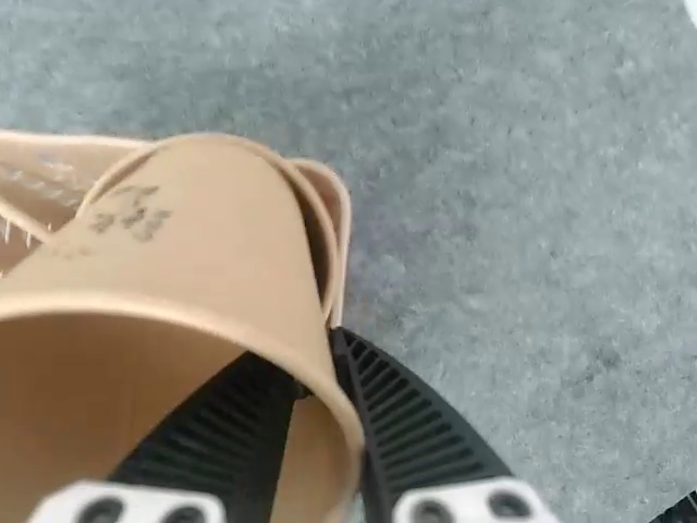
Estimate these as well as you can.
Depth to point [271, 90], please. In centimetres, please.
32.1 centimetres.
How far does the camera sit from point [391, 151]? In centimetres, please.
32.2 centimetres.
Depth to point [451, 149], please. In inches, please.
12.9 inches.
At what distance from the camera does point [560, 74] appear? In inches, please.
13.3 inches.
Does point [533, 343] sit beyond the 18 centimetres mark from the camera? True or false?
True.
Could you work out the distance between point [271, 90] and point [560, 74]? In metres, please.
0.196 metres.
